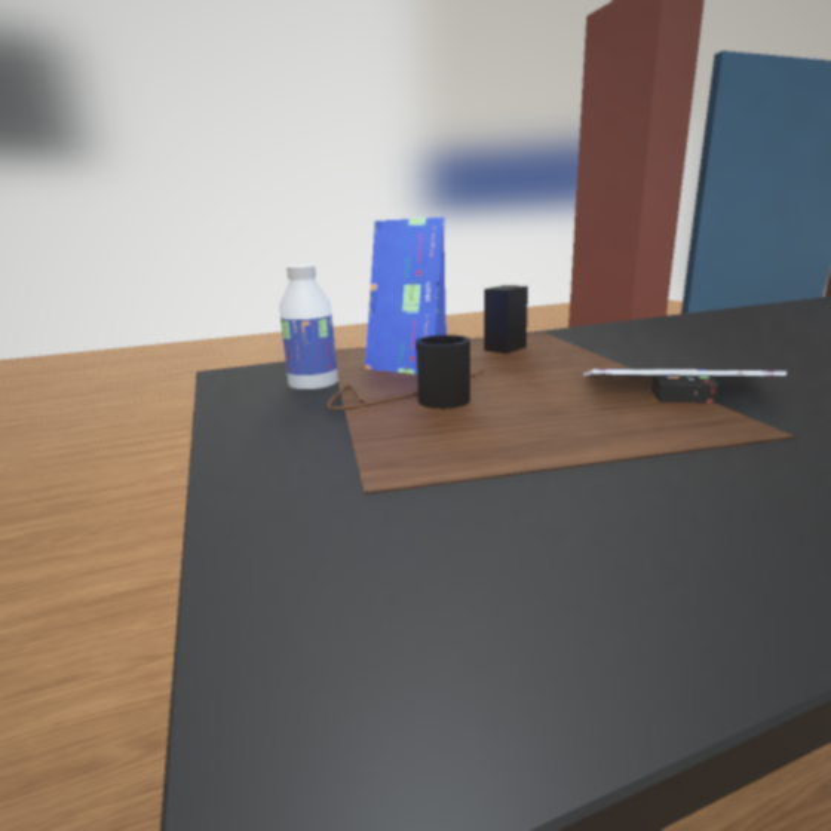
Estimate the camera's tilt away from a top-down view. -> 70°.
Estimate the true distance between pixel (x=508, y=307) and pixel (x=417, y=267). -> 5 inches.
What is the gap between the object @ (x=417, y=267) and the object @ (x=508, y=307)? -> 4 inches.
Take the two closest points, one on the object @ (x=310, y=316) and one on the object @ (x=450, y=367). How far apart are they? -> 4 inches.
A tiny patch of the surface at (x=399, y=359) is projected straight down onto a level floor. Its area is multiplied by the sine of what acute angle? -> 14°.
